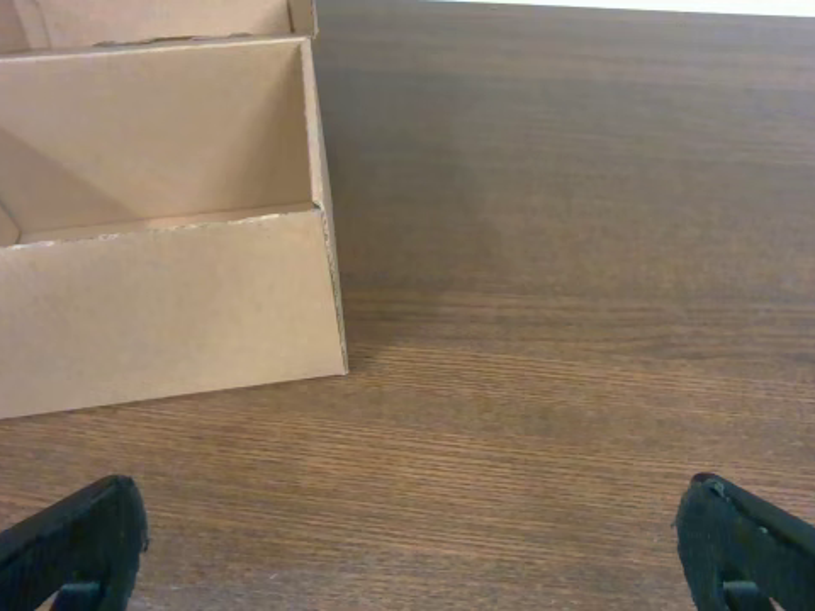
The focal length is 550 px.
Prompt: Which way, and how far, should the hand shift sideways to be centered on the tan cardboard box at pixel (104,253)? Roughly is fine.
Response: Should be 11 cm left.

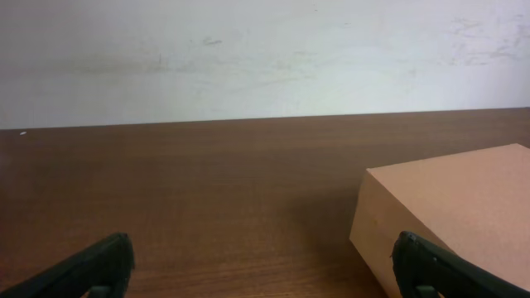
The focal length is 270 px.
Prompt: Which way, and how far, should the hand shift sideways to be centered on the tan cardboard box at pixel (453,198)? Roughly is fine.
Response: Should be 16 cm right.

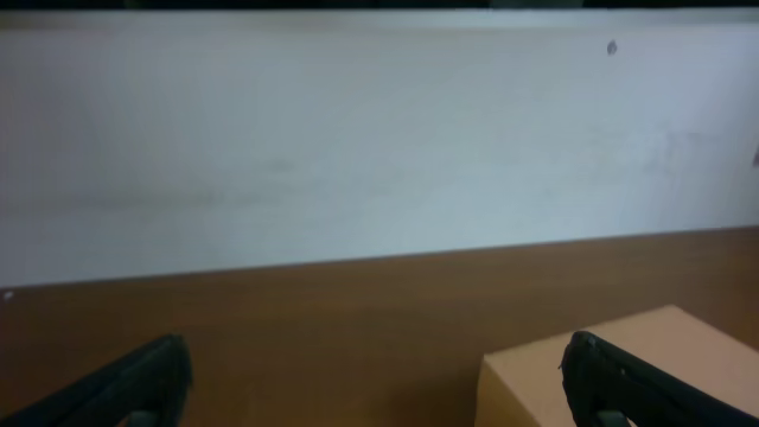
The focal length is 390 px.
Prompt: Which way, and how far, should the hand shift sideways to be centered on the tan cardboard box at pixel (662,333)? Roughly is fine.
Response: Should be 23 cm right.

